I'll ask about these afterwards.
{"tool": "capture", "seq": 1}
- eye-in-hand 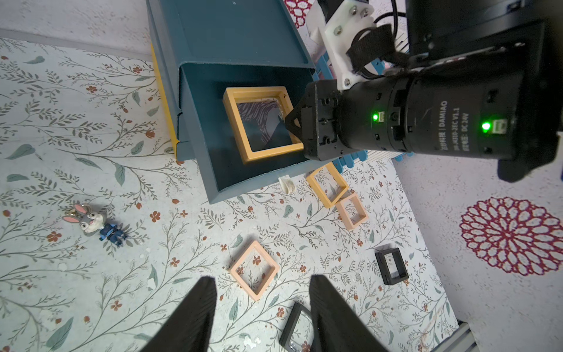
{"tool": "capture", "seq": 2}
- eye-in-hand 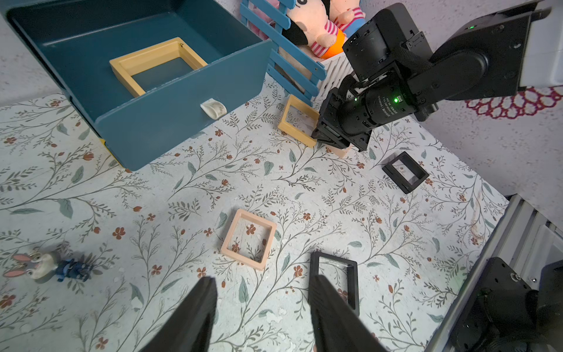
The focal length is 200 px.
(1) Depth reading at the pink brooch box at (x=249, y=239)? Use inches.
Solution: 12.7
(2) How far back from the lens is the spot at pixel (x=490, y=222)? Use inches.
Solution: 17.1
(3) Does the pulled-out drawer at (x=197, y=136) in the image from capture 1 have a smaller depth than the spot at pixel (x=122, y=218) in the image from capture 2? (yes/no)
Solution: yes
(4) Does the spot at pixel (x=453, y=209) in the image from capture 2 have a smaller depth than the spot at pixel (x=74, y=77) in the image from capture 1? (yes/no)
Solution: no
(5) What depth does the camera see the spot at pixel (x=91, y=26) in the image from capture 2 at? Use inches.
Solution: 9.2
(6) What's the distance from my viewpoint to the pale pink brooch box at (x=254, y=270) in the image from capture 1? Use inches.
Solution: 14.7
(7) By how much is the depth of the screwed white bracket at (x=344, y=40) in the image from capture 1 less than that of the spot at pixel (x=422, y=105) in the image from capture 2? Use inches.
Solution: 2.3
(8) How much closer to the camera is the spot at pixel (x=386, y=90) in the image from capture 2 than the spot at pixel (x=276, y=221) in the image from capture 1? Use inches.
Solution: 6.2
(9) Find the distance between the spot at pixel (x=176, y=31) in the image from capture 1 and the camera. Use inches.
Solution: 8.1
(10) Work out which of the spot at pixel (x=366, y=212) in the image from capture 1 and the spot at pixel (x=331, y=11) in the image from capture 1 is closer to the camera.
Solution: spot at pixel (x=331, y=11) in the image from capture 1
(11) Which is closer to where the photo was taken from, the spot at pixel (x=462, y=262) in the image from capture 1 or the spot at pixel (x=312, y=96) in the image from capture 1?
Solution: spot at pixel (x=312, y=96) in the image from capture 1
